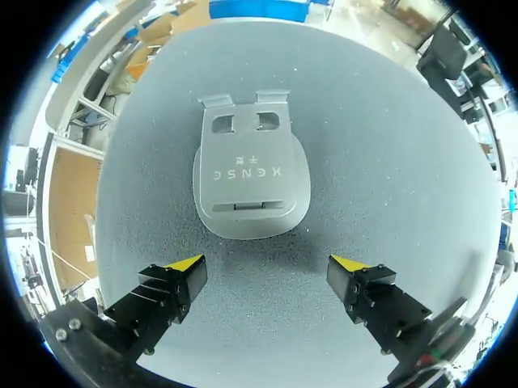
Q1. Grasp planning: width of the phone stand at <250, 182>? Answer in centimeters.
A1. Probably around 8.6 centimeters.

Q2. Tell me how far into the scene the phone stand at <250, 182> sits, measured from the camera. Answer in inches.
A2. It's about 3.9 inches away.

